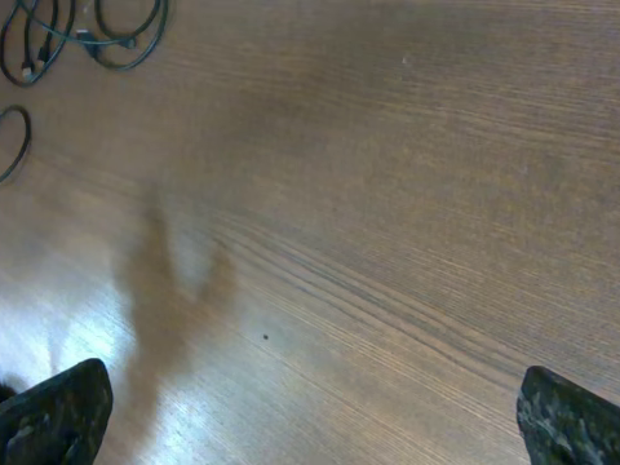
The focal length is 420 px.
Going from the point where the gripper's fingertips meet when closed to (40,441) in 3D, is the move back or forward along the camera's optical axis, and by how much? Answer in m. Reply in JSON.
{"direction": "back", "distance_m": 0.022}

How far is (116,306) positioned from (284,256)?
24.4 centimetres

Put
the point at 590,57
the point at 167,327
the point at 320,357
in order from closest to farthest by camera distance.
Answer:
the point at 590,57 → the point at 320,357 → the point at 167,327

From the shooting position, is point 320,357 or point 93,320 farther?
point 93,320

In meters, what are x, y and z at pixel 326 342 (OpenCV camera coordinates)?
(0.014, 0.096, 0.365)

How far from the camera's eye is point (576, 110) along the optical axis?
292 millimetres

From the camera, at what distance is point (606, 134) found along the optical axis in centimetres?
28.1

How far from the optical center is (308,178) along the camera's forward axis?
1.296 feet

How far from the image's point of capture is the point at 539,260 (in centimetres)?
29.2

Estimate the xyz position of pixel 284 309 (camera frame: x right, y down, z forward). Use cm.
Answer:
(-2.3, 7.1, 38.9)

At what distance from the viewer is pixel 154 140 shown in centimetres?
51.0

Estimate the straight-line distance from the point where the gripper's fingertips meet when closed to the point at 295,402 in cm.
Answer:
30.1

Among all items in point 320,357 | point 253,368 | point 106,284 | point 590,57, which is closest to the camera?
point 590,57

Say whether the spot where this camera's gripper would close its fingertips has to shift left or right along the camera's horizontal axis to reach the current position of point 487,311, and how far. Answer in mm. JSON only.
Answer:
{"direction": "right", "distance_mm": 129}

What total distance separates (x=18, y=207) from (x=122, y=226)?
0.25 meters

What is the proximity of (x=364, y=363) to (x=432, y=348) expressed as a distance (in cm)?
5.8

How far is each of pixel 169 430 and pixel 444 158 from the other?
1.263 ft

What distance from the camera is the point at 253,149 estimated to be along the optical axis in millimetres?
432

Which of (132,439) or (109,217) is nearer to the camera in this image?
(132,439)

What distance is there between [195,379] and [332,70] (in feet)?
1.10

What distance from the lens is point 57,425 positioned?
77 millimetres

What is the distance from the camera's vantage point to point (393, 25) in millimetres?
372

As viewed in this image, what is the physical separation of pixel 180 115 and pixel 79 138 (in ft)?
0.64

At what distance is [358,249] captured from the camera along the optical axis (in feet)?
1.18

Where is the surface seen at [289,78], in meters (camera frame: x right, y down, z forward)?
(-0.020, -0.155, 0.421)

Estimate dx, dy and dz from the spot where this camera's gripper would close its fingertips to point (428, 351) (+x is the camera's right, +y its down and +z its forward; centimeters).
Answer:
(9.0, 5.7, 22.7)

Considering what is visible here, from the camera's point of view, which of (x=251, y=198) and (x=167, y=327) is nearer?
(x=251, y=198)
